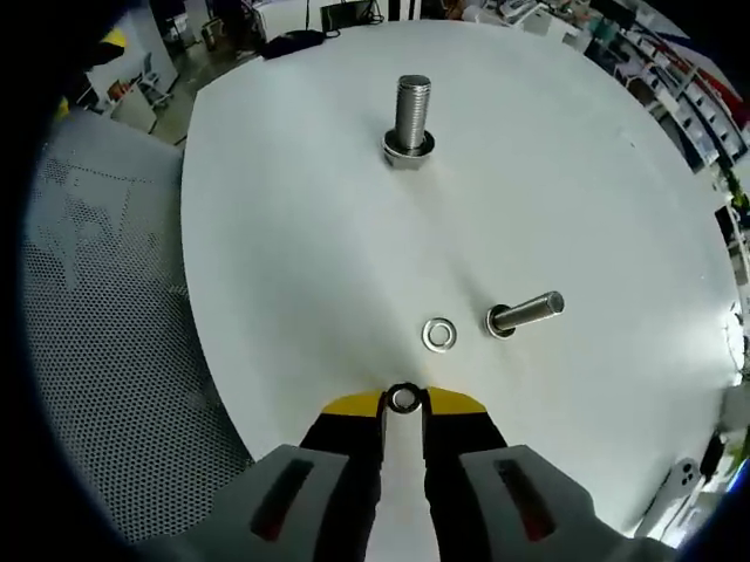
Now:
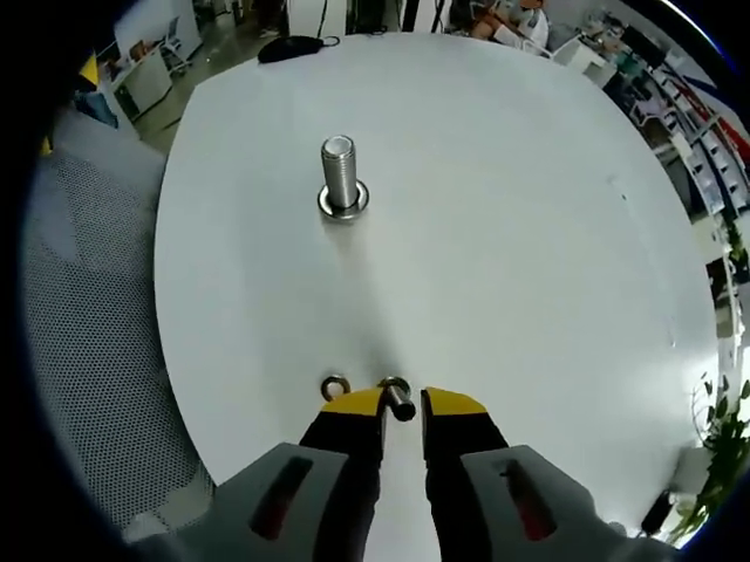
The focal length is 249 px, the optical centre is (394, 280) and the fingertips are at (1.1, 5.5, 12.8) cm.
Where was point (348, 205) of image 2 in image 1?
[415, 145]
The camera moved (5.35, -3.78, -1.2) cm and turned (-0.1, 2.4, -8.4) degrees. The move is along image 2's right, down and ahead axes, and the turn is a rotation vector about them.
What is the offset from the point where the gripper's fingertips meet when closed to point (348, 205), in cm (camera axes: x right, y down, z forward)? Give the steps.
In image 1: (415, 145)
Lens distortion: too large to triangulate
Estimated depth ~ 16.2 cm
Right of the camera ~ -3.1 cm
Down from the camera ~ -5.1 cm
From the fingertips = (right, down, depth) - fingertips = (-3.1, -5.1, 16.2) - (1.1, 5.5, 12.8) = (-4.2, -10.6, 3.4) cm
Would the fingertips close on that exact spot? no
